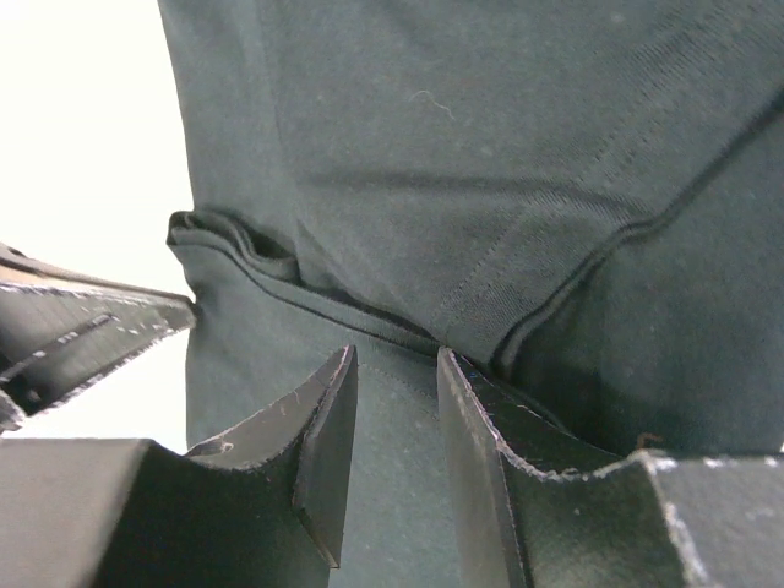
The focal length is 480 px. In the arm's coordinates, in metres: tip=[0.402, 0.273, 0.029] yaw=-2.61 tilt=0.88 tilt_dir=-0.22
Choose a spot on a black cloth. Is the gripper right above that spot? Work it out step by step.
Black cloth: pixel (529, 186)
Spot straight below the gripper: (417, 350)
Gap right in the image ≈ 0.035 m
Gap up in the image ≈ 0.054 m
Image right, in the arm's axes = (cos(yaw), sin(yaw)) = (cos(-2.61), sin(-2.61)) = (-0.862, -0.507)
Image up, in the arm's axes = (-sin(yaw), cos(yaw)) = (0.507, -0.862)
Move = gap right × image right + gap up × image up = 0.035 × (-0.862, -0.507) + 0.054 × (0.507, -0.862) = (-0.003, -0.064) m
Goal = tip + move = (0.402, 0.273) + (-0.003, -0.064) = (0.399, 0.209) m
Length of the move = √((-0.003)² + (-0.064)²) = 0.064 m
Lined up (within 0.02 m)? 0.064 ≥ 0.02, so no
